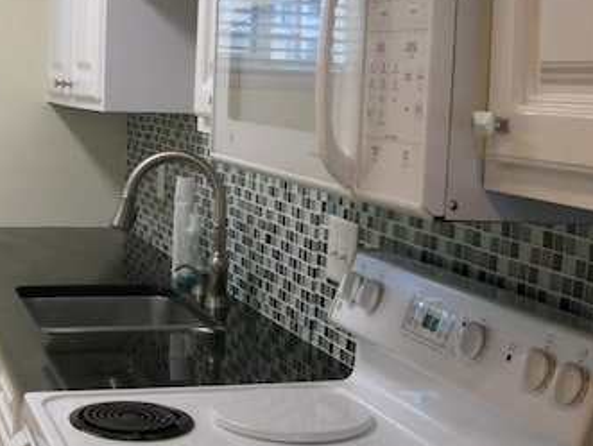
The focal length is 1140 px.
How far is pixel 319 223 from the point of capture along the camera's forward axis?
225cm

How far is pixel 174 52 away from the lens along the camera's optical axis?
9.73 feet

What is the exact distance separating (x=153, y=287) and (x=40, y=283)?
0.28 meters

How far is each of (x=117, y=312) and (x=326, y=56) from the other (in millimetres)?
1605

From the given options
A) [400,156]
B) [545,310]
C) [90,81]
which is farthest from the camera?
[90,81]

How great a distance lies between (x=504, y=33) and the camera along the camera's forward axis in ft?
3.66

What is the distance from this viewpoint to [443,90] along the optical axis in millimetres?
1146

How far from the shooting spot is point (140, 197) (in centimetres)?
369

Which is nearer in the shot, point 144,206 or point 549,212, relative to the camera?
point 549,212

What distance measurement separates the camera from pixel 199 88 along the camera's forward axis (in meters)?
2.20

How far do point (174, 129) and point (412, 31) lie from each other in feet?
7.37

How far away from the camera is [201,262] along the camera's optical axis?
2.88 metres

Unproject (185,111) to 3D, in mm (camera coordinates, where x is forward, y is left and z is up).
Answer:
(3004, 294, 293)

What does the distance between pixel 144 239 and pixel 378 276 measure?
1.92 m

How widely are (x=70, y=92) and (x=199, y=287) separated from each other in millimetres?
943

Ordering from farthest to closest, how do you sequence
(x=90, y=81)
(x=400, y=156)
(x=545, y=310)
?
(x=90, y=81)
(x=545, y=310)
(x=400, y=156)

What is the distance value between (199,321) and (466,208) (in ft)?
4.76

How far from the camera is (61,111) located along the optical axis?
12.6 ft

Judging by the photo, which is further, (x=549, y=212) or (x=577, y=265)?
(x=577, y=265)

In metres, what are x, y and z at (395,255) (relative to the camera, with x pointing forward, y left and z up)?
(1.84, -0.16, -0.05)

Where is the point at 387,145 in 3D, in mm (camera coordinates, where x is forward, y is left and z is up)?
(1232, -98, 83)

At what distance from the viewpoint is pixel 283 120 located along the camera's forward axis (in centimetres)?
152

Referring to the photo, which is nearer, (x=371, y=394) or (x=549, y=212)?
(x=549, y=212)
